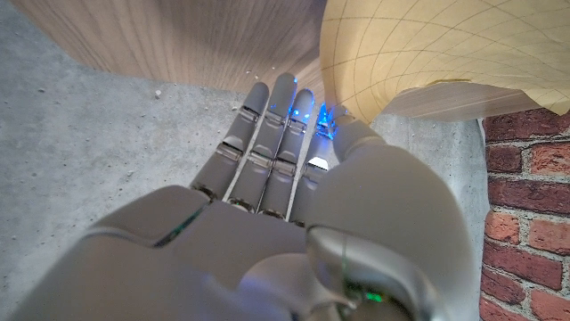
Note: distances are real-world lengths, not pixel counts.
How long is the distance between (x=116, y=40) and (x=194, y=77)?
7.5 centimetres

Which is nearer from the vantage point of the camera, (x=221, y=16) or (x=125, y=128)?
(x=221, y=16)

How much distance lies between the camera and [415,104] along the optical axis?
0.351m

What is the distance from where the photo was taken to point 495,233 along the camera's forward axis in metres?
0.453

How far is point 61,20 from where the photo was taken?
0.138m

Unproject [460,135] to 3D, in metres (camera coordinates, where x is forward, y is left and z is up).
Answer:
(0.554, -0.482, 0.081)

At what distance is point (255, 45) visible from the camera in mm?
168

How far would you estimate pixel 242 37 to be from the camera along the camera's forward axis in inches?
6.19

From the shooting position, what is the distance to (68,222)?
0.210m

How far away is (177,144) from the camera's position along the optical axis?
25.1 centimetres

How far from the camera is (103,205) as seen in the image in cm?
22.1

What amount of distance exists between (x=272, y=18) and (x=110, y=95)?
206 millimetres

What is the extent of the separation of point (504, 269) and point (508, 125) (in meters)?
0.297

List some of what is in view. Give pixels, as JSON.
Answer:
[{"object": "paper", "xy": [427, 45]}]

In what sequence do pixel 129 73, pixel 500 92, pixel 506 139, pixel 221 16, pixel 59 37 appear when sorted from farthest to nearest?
pixel 506 139, pixel 500 92, pixel 129 73, pixel 59 37, pixel 221 16

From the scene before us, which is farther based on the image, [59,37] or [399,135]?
[399,135]

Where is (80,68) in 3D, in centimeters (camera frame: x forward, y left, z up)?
(21.0, 22.1, 9.7)

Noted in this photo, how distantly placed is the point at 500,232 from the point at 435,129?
25.3cm
